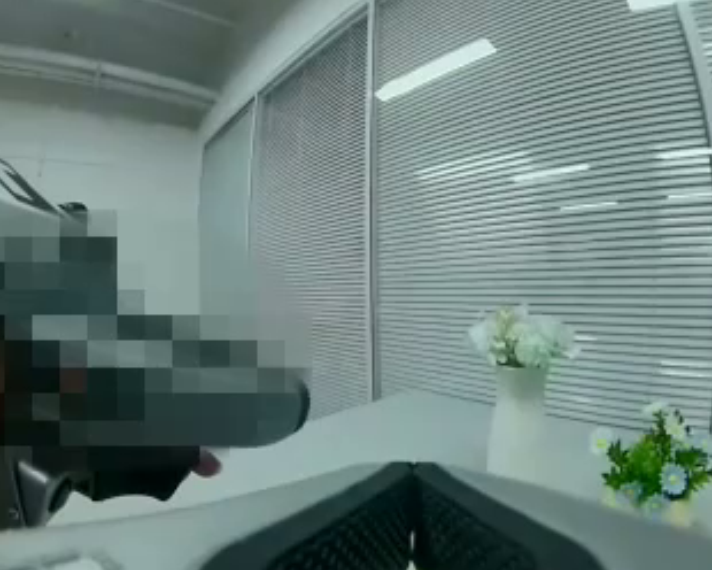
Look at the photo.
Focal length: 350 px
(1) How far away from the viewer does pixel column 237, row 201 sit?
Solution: 237.4 cm
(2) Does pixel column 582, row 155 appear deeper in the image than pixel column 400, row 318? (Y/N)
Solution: N
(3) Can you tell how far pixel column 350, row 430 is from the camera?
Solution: 82.4 cm
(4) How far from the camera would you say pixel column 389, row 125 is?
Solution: 128.3 cm
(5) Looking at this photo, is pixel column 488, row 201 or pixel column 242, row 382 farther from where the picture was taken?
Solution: pixel column 488, row 201
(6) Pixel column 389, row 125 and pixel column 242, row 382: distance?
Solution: 134.7 cm
